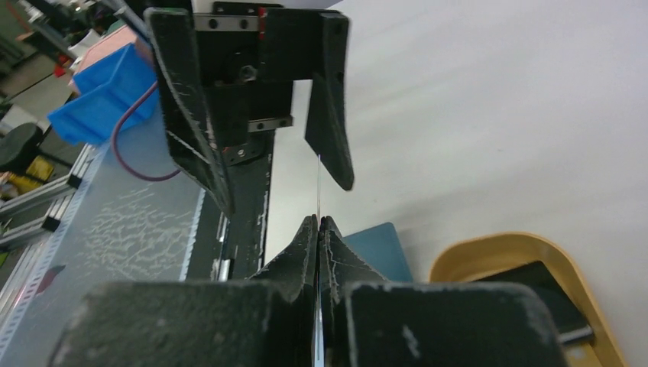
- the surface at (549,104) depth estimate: 343 millimeters
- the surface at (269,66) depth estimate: 229 millimeters
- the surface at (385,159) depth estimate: 398 millimeters
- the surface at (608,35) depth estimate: 358 millimeters
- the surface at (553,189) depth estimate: 296 millimeters
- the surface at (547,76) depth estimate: 363 millimeters
